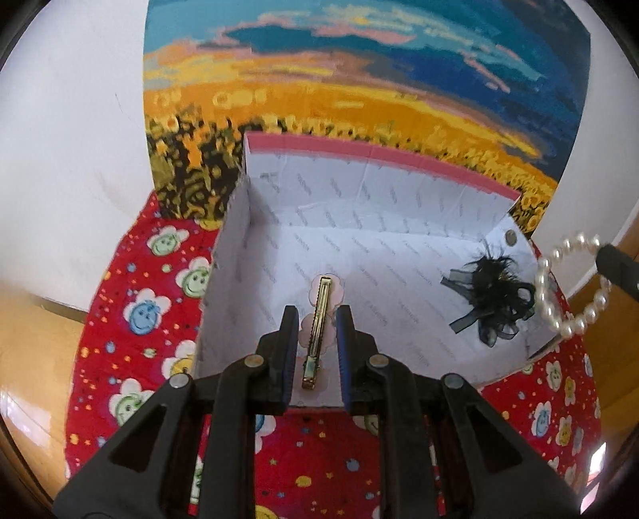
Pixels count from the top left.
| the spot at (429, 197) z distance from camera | 8.1 inches |
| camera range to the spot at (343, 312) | 4.4 inches |
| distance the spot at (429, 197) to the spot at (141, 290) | 10.3 inches |
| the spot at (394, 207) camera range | 8.6 inches |
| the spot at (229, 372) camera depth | 2.8 inches |
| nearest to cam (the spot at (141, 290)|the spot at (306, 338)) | the spot at (306, 338) |
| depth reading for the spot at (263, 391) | 2.7 inches |
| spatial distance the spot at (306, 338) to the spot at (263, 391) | 2.7 inches |
